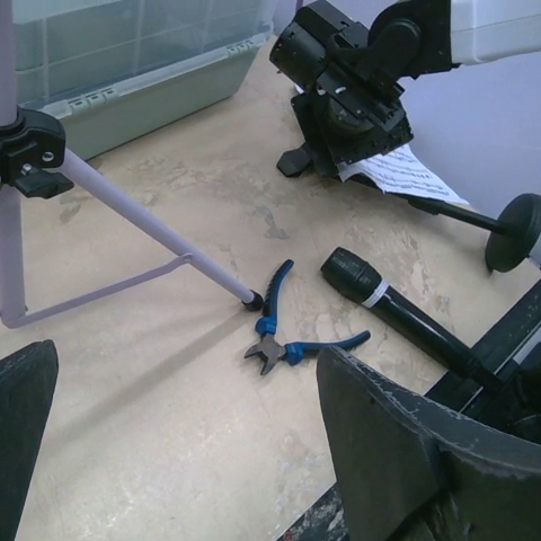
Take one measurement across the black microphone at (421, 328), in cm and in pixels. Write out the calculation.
Physical size ≈ 23.8 cm
Endpoints: (327, 258), (499, 387)
Size in the image = sqrt((499 - 327)^2 + (387 - 258)^2) = 215 px
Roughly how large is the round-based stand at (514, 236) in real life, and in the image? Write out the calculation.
Physical size ≈ 10.7 cm
Endpoints: (499, 271), (533, 193)
Size in the image = sqrt((533 - 499)^2 + (271 - 193)^2) = 85 px
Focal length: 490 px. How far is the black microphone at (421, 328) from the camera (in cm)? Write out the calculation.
Distance = focal length * physical size / size in the image = 490 * 23.8 / 215 = 54.2 cm
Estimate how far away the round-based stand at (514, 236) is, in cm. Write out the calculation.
Distance = focal length * physical size / size in the image = 490 * 10.7 / 85 = 61.7 cm
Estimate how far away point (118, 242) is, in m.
0.52
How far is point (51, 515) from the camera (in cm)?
35.7
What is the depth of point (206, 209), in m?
0.59
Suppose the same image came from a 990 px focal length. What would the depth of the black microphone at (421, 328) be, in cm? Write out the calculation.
Distance = focal length * physical size / size in the image = 990 * 23.8 / 215 = 109.6 cm
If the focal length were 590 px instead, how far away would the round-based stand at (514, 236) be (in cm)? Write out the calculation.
Distance = focal length * physical size / size in the image = 590 * 10.7 / 85 = 74.3 cm
